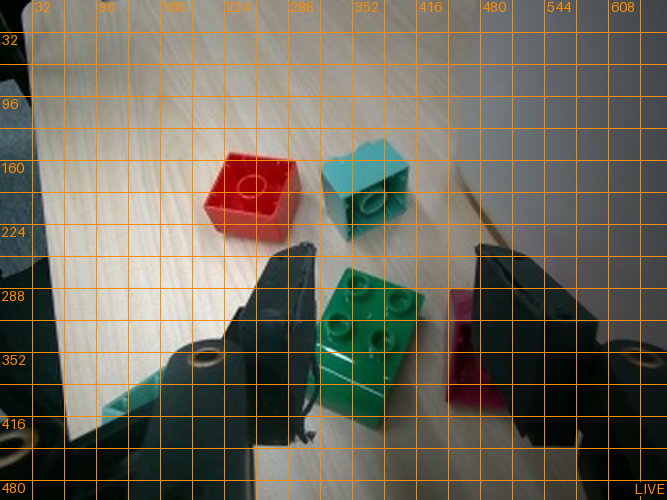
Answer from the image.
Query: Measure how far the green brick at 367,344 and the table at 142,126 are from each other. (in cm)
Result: Approx. 18.1 cm.
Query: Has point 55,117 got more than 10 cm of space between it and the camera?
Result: Yep.
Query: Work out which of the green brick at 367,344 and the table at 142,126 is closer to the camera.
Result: The green brick.
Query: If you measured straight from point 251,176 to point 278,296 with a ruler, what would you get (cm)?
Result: Approx. 12.7 cm.
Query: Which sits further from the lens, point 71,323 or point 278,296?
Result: Point 71,323.
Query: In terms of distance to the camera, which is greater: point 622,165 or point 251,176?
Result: Point 251,176.
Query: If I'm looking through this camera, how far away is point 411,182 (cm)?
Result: Approx. 21.5 cm.
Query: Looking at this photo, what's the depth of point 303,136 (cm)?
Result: Approx. 23.7 cm.
